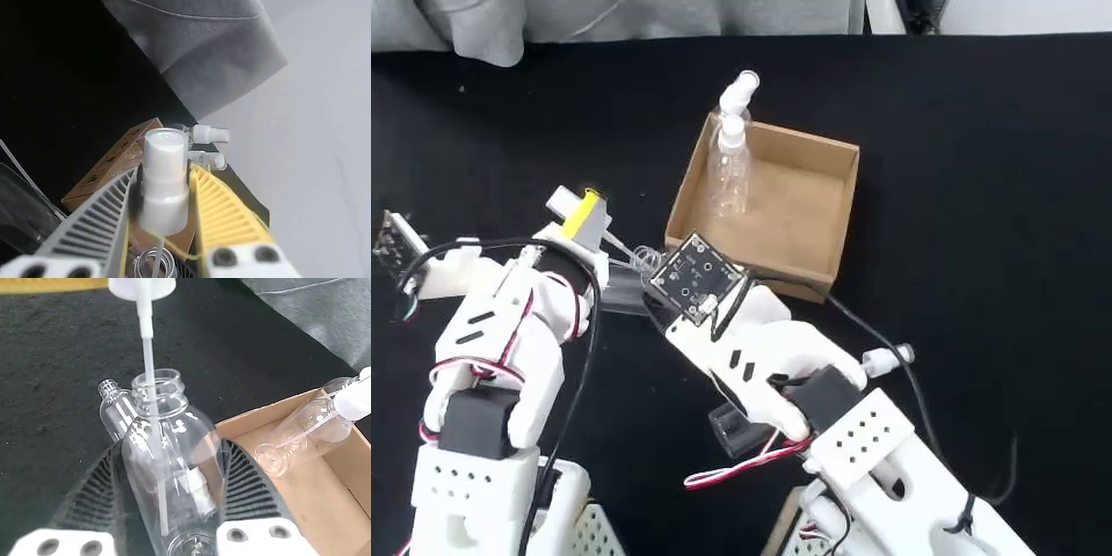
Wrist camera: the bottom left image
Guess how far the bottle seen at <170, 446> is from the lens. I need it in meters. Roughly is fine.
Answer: The camera is 0.12 m from the bottle seen at <170, 446>.
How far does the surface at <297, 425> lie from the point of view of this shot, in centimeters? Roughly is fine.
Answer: About 23 cm.
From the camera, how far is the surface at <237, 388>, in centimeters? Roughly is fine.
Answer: I'd estimate 31 cm.
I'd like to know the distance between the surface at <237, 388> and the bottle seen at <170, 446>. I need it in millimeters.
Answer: Around 210 mm, point to point.
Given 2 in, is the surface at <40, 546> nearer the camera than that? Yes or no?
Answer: no
